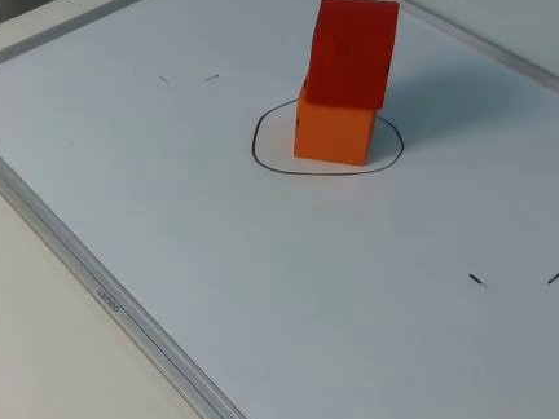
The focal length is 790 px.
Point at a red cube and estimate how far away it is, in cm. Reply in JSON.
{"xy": [351, 51], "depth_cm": 49.9}
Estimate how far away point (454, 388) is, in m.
0.440
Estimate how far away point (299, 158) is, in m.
0.570
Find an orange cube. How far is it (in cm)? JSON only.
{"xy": [334, 131], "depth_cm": 53.9}
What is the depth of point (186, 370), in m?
0.463
